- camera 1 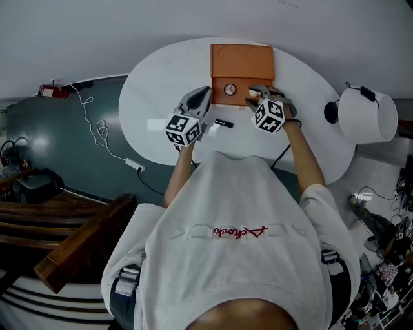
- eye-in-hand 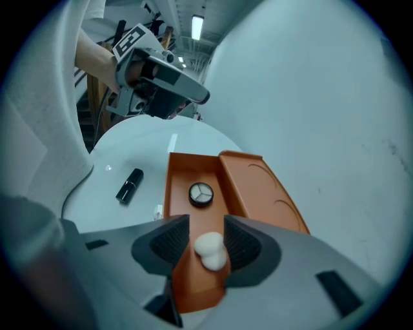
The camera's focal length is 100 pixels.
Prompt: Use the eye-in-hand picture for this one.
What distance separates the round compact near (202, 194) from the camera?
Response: 0.184 m

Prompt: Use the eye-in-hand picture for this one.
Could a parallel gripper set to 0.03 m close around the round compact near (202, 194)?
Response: No

